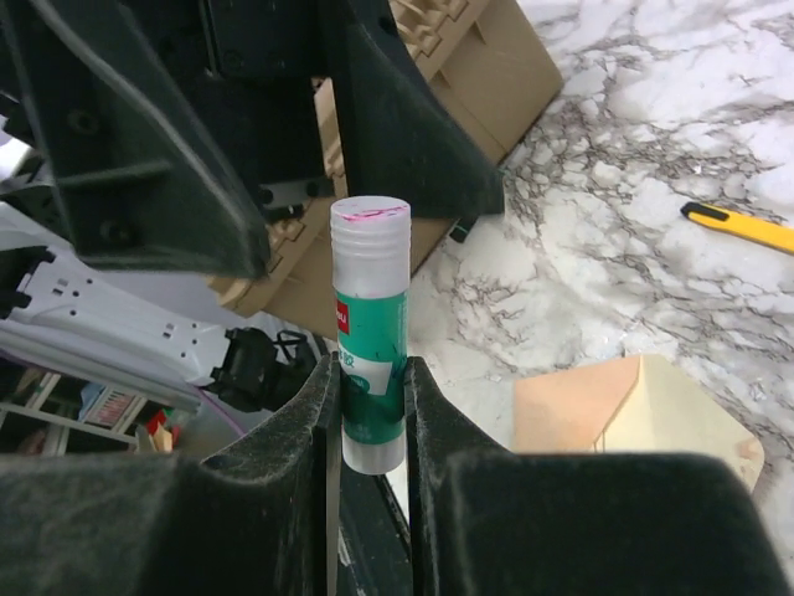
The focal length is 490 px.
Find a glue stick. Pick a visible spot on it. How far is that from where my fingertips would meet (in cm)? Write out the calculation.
Where the fingertips would meet: at (381, 365), depth ≈ 14.9 cm
Glue stick: at (369, 337), depth ≈ 12.2 cm
Ahead = object depth − fingertip depth = 12.2 − 14.9 = -2.7 cm
Right of the fingertips ≈ -0.2 cm
Down from the fingertips ≈ -1.1 cm
Total distance = √(ahead² + right² + down²) = √((-2.7)² + (-0.2)² + (-1.1)²) = 2.9 cm
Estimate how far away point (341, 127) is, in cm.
17.3
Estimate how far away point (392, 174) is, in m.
0.16
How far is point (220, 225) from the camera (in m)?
0.10
